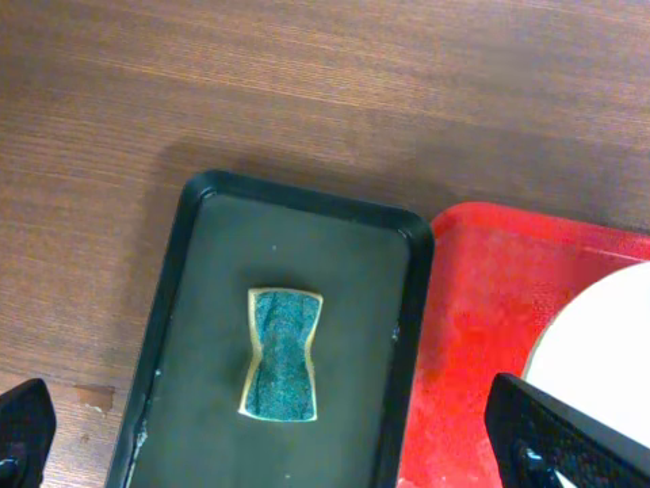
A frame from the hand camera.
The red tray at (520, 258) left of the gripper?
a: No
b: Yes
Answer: a
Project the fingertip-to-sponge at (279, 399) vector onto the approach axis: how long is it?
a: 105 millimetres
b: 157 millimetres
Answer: b
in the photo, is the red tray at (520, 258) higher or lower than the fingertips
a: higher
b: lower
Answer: a
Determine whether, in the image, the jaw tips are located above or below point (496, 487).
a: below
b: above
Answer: b
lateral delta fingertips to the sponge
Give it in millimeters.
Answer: Right: 5 millimetres.
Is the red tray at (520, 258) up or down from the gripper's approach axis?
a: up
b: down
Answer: b
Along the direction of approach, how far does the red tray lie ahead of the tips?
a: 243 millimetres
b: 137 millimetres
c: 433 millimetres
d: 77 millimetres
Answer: a
